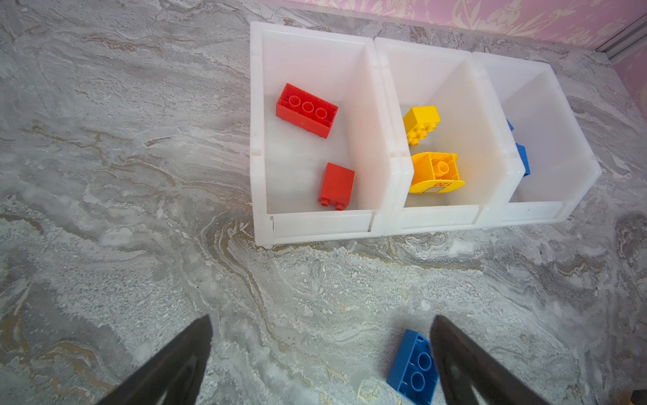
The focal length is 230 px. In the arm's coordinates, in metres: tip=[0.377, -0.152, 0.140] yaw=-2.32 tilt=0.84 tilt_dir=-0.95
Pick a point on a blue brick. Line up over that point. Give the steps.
Blue brick: pixel (412, 378)
Going straight down, the gripper lands at: (288, 307)
Gap right in the picture ≈ 0.108 m
Gap up in the picture ≈ -0.055 m
Picture right, in the arm's axes = (cos(yaw), sin(yaw)) = (cos(-2.32), sin(-2.32)) = (-0.681, -0.732)
Picture up, in the arm's axes = (-sin(yaw), cos(yaw)) = (0.732, -0.681)
Move = gap right × picture right + gap up × picture up = 0.108 × (-0.681, -0.732) + (-0.055) × (0.732, -0.681) = (-0.114, -0.042) m
New position = tip + move = (0.377, -0.152) + (-0.114, -0.042) = (0.263, -0.194) m
Distance to move = √((-0.114)² + (-0.042)²) = 0.121 m
Lined up to begin with (within 0.02 m)? 0.121 ≥ 0.02, so no
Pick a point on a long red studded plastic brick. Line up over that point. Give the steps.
Long red studded plastic brick: pixel (302, 108)
Going straight down, the gripper lands at: (288, 307)
Gap right in the picture ≈ 0.005 m
Gap up in the picture ≈ 0.190 m
Picture right, in the arm's axes = (cos(yaw), sin(yaw)) = (cos(-2.32), sin(-2.32)) = (-0.681, -0.732)
Picture up, in the arm's axes = (-sin(yaw), cos(yaw)) = (0.732, -0.681)
Move = gap right × picture right + gap up × picture up = 0.005 × (-0.681, -0.732) + 0.190 × (0.732, -0.681) = (0.136, -0.133) m
New position = tip + move = (0.377, -0.152) + (0.136, -0.133) = (0.513, -0.285) m
Distance to move = √(0.136² + (-0.133)²) = 0.190 m
Lined up to begin with (within 0.02 m)? 0.190 ≥ 0.02, so no
